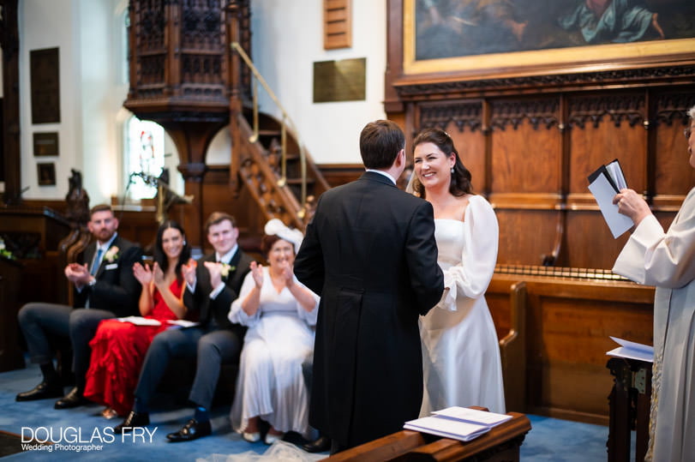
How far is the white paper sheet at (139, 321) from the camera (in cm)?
543.8
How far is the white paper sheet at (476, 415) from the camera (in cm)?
249.2
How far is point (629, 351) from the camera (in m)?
3.453
